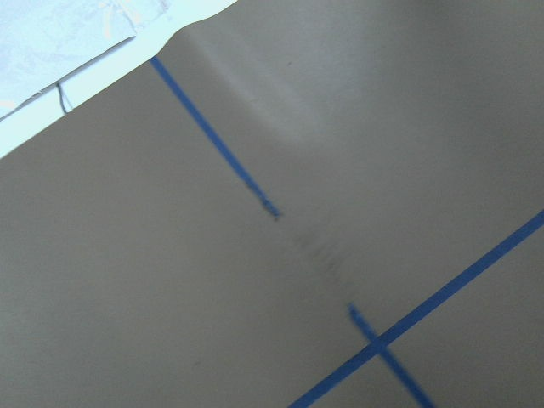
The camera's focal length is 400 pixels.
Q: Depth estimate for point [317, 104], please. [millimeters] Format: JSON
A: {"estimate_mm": 424}
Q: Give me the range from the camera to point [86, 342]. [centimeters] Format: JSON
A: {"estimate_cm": 38.1}
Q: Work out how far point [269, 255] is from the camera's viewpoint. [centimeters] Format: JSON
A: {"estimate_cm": 38.1}
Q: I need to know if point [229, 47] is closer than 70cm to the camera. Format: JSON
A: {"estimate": true}
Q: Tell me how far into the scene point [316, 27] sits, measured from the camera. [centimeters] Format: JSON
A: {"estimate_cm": 45.5}
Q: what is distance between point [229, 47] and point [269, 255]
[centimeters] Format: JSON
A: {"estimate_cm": 25.3}
